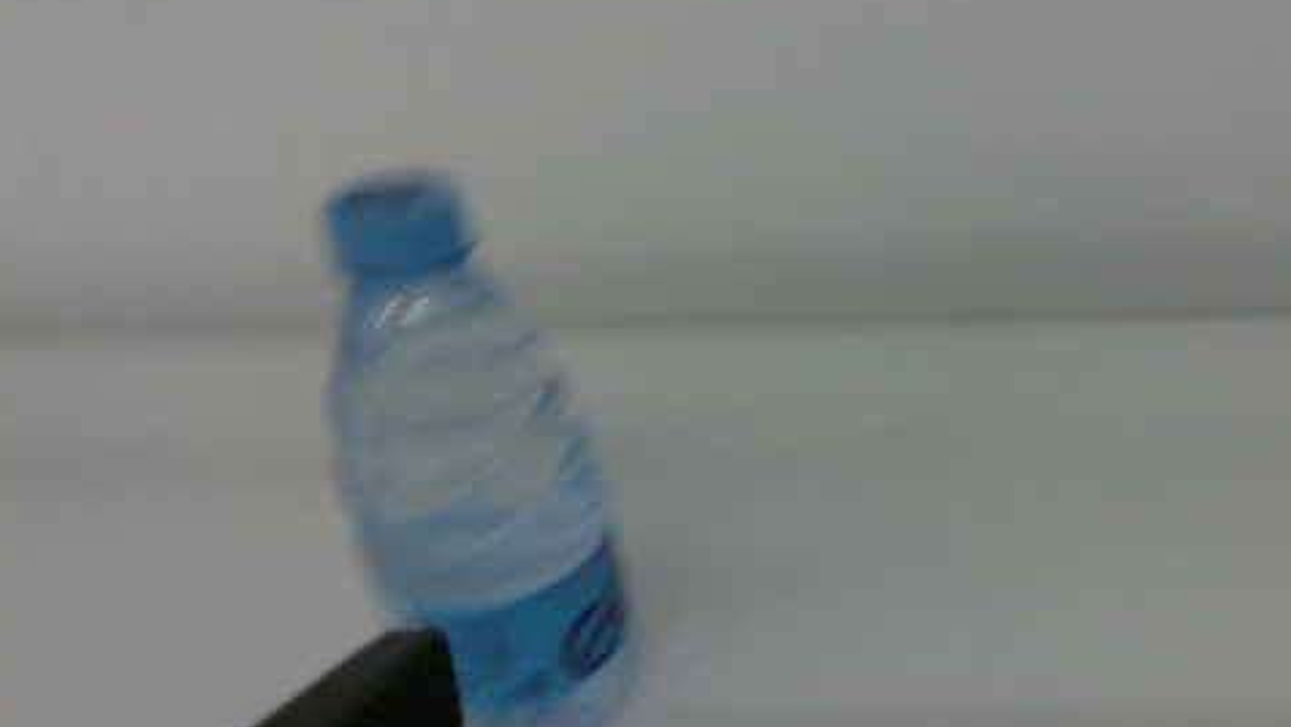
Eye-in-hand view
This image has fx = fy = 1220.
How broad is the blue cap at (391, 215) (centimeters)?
Somewhere near 3.2 centimeters.
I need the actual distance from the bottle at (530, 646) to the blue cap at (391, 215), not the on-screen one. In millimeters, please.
Somewhere around 116 millimeters.
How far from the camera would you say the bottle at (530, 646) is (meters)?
Close to 0.324 meters.
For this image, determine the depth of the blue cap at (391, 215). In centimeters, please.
Its depth is about 29.9 centimeters.
